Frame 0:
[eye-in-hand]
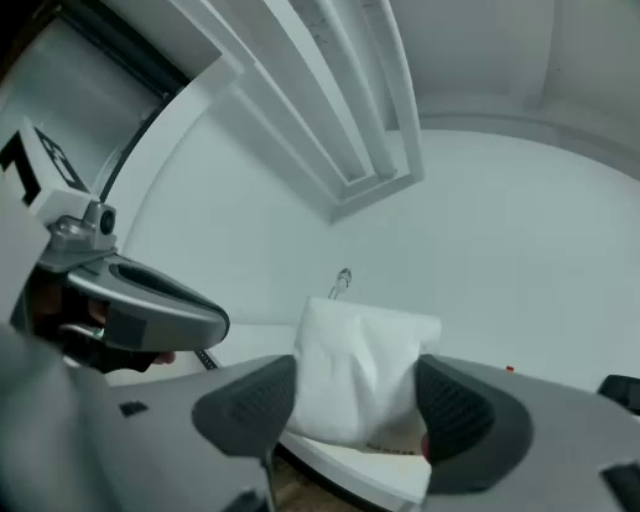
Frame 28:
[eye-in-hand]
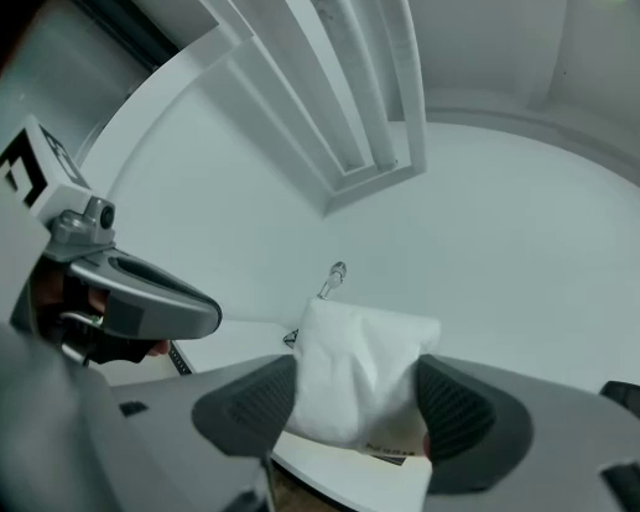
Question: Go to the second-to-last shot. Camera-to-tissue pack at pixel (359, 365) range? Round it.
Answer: ~9cm

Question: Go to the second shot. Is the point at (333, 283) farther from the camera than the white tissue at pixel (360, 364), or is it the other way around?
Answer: the point at (333, 283)

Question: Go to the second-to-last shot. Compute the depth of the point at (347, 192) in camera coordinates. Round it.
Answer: ~128cm

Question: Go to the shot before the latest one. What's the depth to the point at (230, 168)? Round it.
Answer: ~73cm

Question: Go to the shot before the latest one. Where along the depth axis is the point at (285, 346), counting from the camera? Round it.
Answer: ~77cm

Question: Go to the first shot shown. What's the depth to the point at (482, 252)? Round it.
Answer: ~69cm

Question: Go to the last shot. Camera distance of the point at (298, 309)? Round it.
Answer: ~103cm

